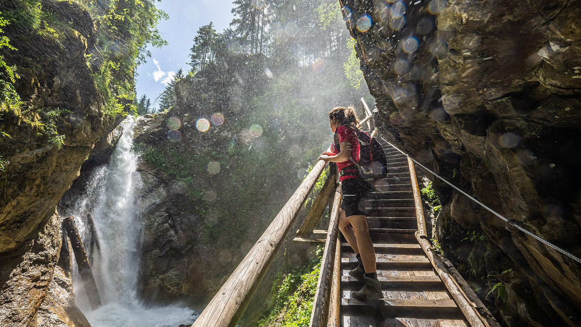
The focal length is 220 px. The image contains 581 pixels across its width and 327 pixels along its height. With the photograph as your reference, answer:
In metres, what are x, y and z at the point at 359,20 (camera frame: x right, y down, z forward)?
(1.21, -2.58, 4.10)

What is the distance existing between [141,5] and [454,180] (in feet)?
46.9

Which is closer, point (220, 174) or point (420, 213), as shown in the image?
point (420, 213)

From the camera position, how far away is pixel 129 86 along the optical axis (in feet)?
32.8

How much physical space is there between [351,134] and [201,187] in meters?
13.6

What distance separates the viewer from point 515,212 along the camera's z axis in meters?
2.35

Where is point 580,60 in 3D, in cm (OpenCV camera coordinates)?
(182, -65, 152)

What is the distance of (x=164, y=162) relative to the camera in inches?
545

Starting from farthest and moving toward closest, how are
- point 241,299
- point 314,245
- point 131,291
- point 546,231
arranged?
point 131,291
point 314,245
point 546,231
point 241,299

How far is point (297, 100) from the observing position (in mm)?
18896

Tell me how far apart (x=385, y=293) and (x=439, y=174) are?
2.61 meters

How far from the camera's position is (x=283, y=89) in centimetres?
1947

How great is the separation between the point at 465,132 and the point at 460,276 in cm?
181

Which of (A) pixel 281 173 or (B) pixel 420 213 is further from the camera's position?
(A) pixel 281 173

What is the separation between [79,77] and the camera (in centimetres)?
663

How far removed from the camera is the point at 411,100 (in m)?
3.55

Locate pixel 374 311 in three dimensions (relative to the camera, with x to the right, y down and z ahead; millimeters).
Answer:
(899, 1622, 2468)

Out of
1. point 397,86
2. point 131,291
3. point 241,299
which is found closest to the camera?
point 241,299

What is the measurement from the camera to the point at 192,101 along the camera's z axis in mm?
17423

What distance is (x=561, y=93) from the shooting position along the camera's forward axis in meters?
1.74

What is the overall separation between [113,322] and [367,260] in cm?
1035

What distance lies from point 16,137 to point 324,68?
23623 millimetres

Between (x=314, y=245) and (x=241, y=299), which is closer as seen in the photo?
(x=241, y=299)
